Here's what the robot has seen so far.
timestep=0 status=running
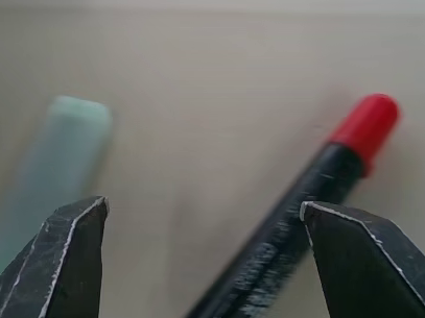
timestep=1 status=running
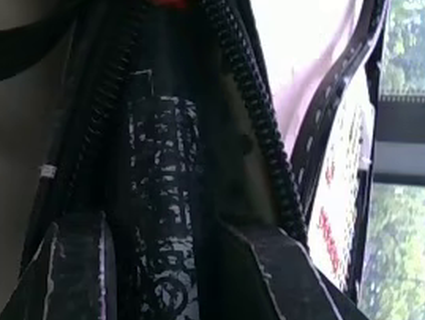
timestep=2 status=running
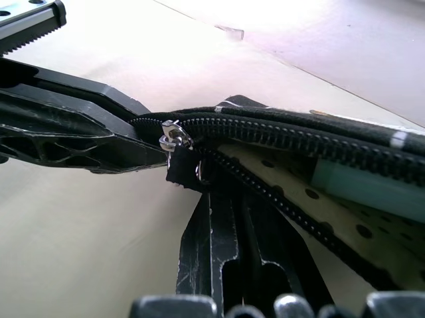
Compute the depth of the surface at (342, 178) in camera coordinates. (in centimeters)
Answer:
6.0 centimeters
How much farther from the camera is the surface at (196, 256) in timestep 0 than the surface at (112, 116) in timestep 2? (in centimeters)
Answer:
5.2 centimeters
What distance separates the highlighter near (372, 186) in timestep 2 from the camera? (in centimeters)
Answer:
5.8 centimeters
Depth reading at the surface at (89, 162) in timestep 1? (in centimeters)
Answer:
10.1 centimeters
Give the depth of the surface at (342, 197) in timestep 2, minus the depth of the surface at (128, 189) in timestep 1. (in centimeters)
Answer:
-2.9 centimeters
